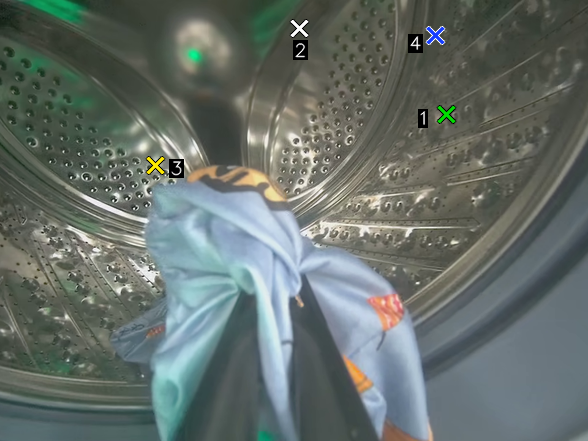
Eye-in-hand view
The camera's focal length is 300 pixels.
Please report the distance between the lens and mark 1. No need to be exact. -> It's roughly 332 mm from the lens.
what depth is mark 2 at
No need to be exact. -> I'd estimate 319 mm.
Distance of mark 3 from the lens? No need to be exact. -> I'd estimate 366 mm.
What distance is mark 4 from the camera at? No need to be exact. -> 335 mm from the camera.
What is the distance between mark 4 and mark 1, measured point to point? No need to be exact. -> They're about 88 mm apart.
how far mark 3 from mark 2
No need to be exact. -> It's about 224 mm.
